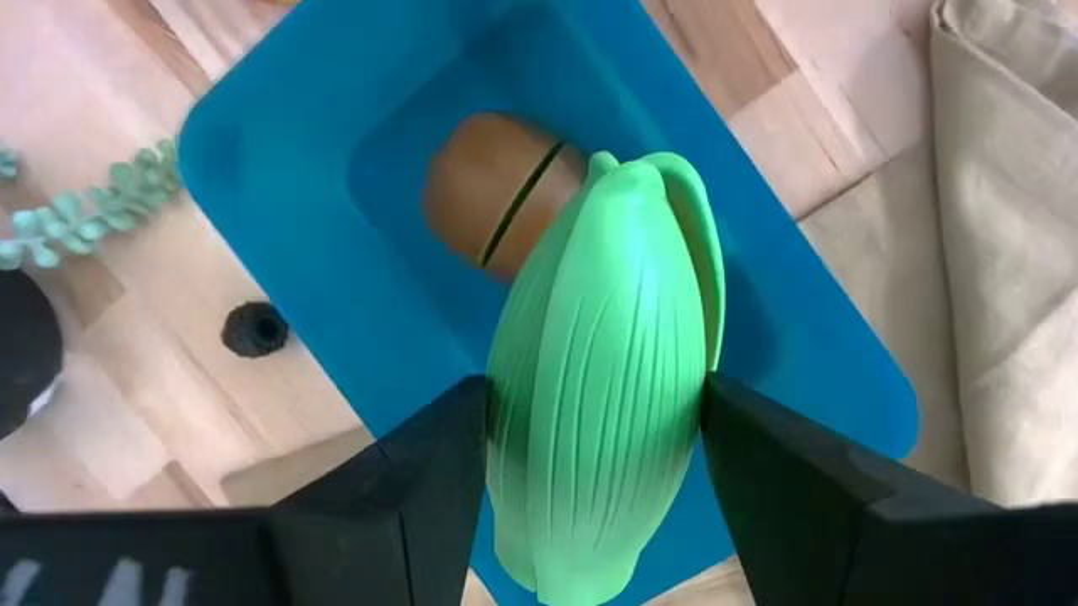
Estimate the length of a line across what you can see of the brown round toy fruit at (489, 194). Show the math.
Physical size ≈ 4.4 cm
Edges: (451, 246), (537, 130)
Apparent size = √((537 − 451)² + (246 − 130)²) = 144 px
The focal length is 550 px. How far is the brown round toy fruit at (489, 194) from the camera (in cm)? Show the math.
Distance = focal length × physical size / apparent size = 550 × 4.4 / 144 = 16.8 cm
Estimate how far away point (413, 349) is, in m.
0.197
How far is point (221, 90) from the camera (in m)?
0.147
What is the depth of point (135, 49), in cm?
21.4
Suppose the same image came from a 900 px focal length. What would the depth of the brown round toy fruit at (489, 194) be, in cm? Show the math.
Distance = focal length × physical size / apparent size = 900 × 4.4 / 144 = 27.5 cm
